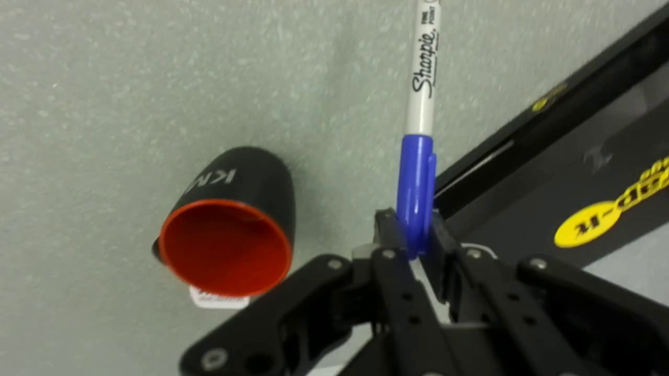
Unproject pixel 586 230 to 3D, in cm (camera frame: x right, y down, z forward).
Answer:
(19.5, 3.2, 29.8)

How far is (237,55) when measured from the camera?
277 millimetres

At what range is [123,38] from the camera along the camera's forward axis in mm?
271

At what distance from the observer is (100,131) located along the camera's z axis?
31.3 cm

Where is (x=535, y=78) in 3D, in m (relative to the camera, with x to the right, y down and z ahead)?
(0.149, -0.082, 0.285)

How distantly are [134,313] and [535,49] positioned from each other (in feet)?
1.584

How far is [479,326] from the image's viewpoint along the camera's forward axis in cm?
9.5

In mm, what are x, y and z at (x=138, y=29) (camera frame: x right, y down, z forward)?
(-137, -112, 267)

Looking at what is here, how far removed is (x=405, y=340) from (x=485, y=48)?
251 millimetres

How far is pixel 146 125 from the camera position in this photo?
309 mm

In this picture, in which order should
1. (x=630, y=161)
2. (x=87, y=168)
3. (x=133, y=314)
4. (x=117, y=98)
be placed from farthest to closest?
(x=133, y=314) → (x=87, y=168) → (x=117, y=98) → (x=630, y=161)

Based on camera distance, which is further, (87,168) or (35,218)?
(35,218)

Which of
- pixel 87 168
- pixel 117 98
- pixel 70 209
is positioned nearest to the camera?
pixel 117 98

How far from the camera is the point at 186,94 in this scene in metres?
0.294

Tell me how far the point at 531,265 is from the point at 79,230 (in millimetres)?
402

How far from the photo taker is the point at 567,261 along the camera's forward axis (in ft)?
1.043

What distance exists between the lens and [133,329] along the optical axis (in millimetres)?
468

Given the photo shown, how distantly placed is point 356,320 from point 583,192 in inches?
9.30

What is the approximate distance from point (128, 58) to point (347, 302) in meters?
0.257

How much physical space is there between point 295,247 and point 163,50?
0.209m

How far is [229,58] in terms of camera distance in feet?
0.913

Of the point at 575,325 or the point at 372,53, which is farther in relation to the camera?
the point at 372,53

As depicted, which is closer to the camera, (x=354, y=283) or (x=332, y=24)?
(x=354, y=283)
